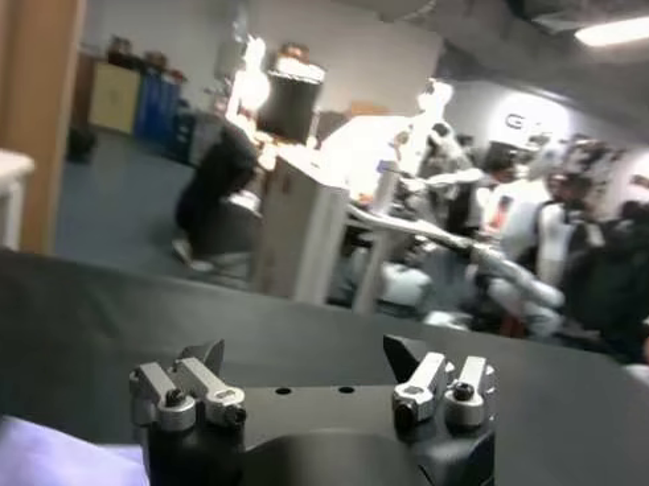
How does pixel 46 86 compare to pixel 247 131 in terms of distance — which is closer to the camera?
pixel 46 86

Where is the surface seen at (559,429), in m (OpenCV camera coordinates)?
(0.272, 0.217, 0.525)

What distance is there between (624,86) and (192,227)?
671.0 centimetres

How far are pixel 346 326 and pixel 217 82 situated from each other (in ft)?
21.984

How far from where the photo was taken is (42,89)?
5.854ft

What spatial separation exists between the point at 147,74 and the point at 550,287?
6.354 metres

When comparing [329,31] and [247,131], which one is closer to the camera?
[247,131]

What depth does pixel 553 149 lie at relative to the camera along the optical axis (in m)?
2.041

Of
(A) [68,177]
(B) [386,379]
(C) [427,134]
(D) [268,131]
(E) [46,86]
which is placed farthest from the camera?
(A) [68,177]

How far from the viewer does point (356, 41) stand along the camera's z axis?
6814 millimetres

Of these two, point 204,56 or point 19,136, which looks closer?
point 19,136

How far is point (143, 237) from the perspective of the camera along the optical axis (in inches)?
117.98

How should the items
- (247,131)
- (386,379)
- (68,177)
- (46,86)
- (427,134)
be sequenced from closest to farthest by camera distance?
(386,379) < (46,86) < (247,131) < (427,134) < (68,177)

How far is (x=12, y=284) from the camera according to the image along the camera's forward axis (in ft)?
1.485

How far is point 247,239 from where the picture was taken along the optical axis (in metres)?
2.737

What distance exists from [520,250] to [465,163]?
1.012 meters

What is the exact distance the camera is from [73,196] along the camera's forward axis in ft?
11.105

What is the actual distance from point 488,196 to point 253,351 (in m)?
2.067

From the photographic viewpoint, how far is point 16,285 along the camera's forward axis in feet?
1.485

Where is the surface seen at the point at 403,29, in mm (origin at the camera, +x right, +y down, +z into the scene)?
(1208, -3291, 6812)

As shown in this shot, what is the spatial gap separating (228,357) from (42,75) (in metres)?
1.928

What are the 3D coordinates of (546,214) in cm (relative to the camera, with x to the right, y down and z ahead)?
(94.8, -12.2, 194.3)

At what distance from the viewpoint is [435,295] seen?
374.5cm
